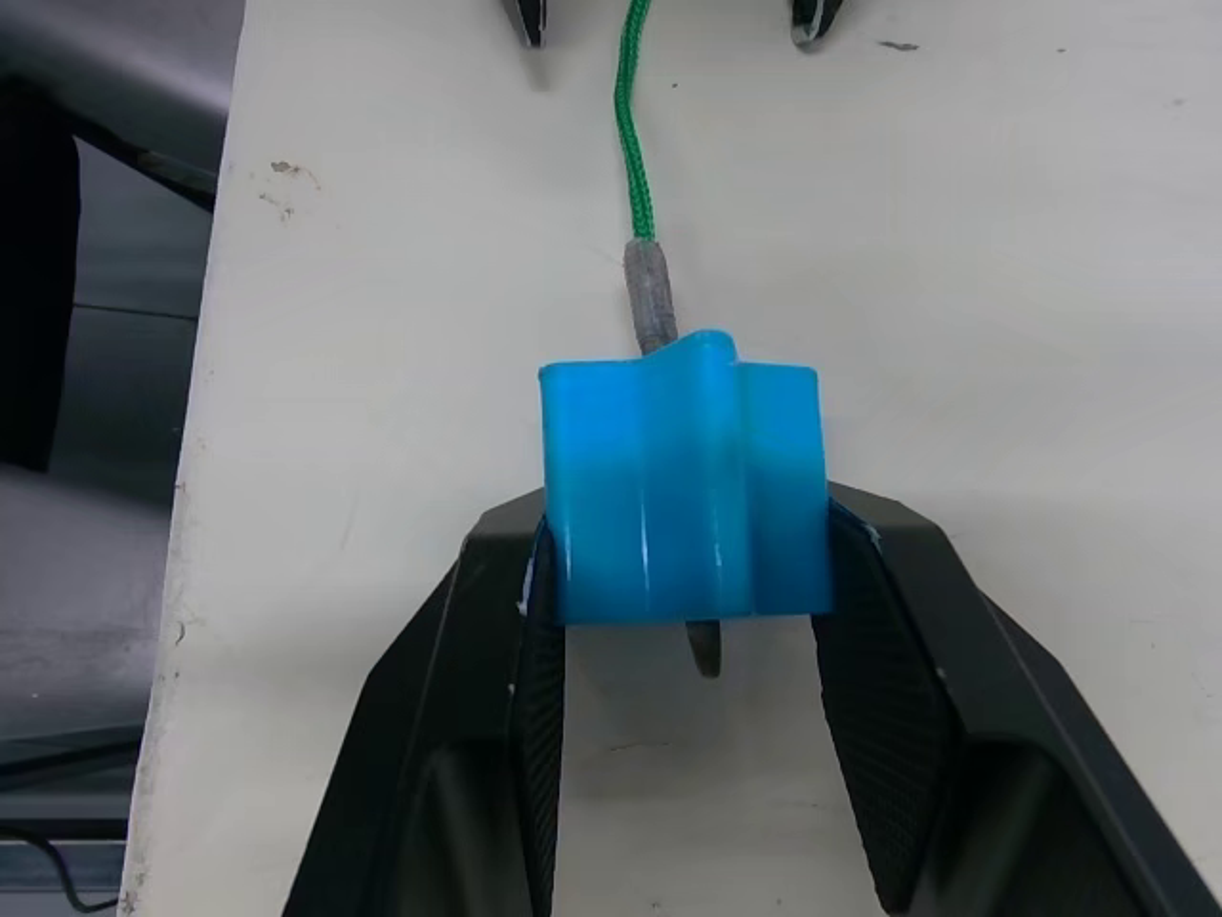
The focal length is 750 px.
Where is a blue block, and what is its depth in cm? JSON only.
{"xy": [684, 476], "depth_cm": 7.7}
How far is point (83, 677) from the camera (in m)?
0.238
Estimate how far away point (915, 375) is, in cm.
10.6
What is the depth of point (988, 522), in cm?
10.2
